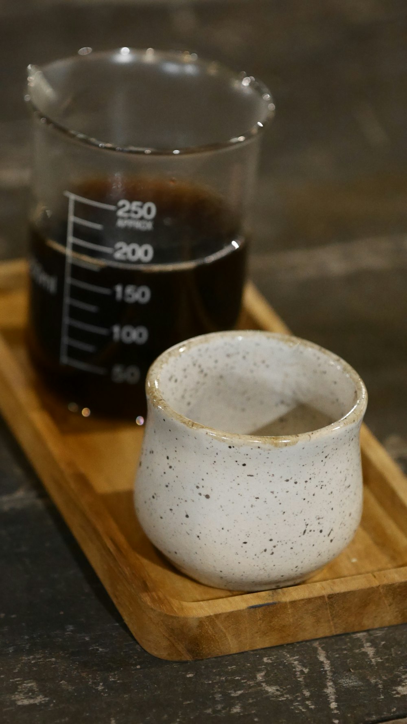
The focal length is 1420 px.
Checking the white ceramic cup against the beaker rim at pixel [157, 58], the farther from the camera turns out to be the beaker rim.
The depth of the glass beaker is 41.1 cm.
The real-world distance between the glass beaker at pixel [135, 213] and the beaker rim at pixel [157, 58] is approximately 6.7 cm.
distance from the point at [106, 489] to the white ceramic cup at pixel [250, 457] is roughly 7.7 cm
In this image, the point at [372, 339] is behind the point at [399, 498] by roughly 9.5 cm.
The camera sees the point at [30, 521] at a depth of 40.9 cm.
The point at [106, 489] lies at roughly 41.1 cm from the camera.
